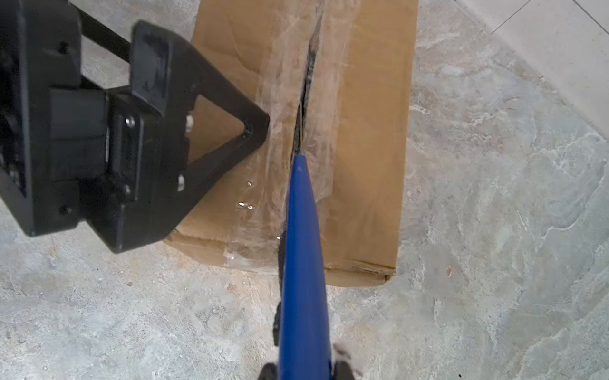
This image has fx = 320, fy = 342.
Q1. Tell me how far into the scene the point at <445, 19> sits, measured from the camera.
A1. 0.438 m

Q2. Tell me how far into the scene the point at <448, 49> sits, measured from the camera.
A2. 0.428 m

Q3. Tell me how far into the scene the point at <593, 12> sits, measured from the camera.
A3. 0.401 m

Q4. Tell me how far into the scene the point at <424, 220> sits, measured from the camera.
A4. 0.368 m

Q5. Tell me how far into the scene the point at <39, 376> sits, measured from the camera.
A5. 0.246 m

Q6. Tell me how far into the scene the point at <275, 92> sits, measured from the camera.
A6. 0.172 m

